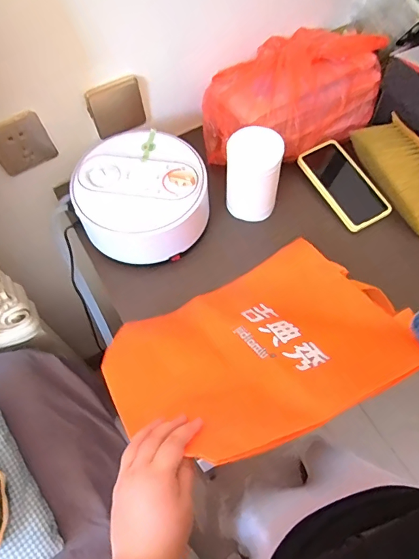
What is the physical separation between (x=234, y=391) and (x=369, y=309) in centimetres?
22.2

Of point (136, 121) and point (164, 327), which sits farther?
point (136, 121)

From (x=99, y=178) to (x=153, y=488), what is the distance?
44.0 cm

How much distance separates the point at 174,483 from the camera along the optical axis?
37.0 cm

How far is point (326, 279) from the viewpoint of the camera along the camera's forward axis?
0.605m

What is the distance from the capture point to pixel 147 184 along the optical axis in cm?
62.0

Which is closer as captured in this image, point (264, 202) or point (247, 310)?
point (247, 310)

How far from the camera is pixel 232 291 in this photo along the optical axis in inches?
24.37

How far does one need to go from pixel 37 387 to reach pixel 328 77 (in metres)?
0.744

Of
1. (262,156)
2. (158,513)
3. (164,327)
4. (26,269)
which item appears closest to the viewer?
(158,513)

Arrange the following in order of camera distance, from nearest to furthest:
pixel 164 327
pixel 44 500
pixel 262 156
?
1. pixel 164 327
2. pixel 262 156
3. pixel 44 500

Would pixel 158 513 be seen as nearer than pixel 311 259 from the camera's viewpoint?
Yes

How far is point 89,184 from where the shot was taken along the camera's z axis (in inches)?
24.81

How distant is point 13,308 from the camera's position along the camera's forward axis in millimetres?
744

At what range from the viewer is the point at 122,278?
689 mm

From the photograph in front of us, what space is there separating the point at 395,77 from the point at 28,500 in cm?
89.7

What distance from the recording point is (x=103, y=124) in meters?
0.696

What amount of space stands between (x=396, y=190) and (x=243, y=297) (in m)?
0.309

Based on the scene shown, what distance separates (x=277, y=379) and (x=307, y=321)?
0.364ft

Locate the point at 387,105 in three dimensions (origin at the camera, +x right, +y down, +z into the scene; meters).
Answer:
(0.305, -0.297, 0.729)

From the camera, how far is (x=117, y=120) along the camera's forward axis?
700 millimetres

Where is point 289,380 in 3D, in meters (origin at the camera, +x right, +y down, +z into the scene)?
(0.090, 0.114, 0.469)

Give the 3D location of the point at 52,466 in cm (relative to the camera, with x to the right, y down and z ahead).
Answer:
(-27.7, 32.9, 74.1)
